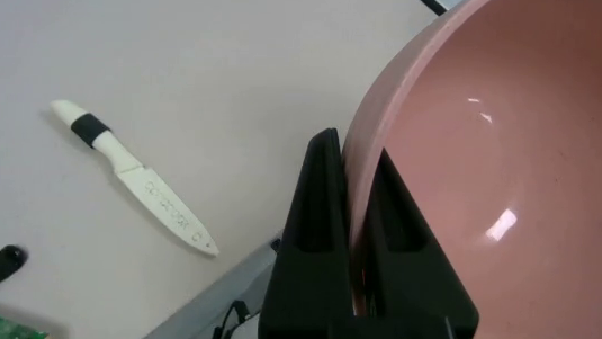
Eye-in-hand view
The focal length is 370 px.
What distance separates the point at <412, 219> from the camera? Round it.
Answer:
about 8 centimetres
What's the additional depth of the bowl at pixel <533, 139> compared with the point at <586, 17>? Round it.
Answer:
about 4 centimetres
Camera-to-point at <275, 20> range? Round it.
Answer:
about 50 centimetres
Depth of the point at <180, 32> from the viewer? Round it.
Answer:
about 43 centimetres
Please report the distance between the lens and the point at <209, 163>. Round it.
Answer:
about 35 centimetres
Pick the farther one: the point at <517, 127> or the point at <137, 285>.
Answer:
the point at <137, 285>
